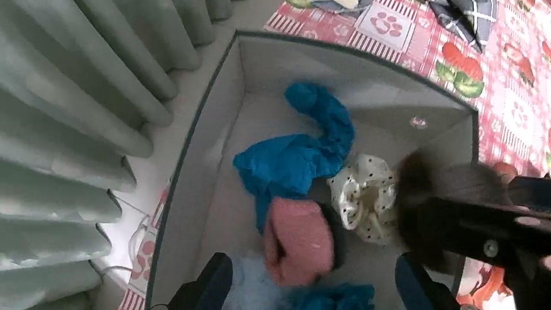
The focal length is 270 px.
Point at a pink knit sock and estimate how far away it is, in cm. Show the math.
Position in the image: (298, 239)
Opposite edges: (298, 200), (298, 285)
Span in pixels = 285 − 200 = 85 px
True span ≈ 6.8 cm
Depth = focal length × true span ÷ span in pixels = 270 × 6.8 ÷ 85 = 21.6 cm
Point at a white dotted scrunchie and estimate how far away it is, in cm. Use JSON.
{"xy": [364, 195], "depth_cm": 21.7}
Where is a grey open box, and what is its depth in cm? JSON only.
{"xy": [215, 134], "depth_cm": 20.6}
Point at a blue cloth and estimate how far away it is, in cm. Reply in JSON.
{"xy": [294, 161], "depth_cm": 21.7}
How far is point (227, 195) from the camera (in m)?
0.245
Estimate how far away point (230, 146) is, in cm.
25.2
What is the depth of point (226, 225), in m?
0.242
